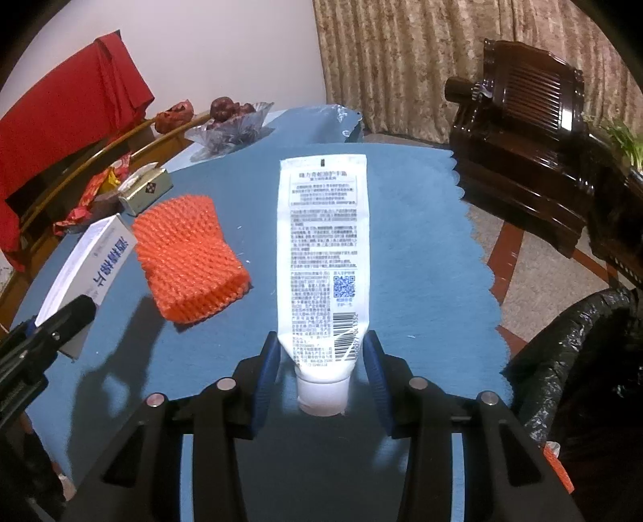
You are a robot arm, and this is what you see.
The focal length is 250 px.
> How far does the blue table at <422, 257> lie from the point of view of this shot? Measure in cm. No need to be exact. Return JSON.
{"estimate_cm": 22}
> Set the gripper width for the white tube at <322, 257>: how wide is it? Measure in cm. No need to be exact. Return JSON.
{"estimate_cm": 5}
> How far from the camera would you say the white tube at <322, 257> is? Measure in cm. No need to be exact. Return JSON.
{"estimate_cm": 12}
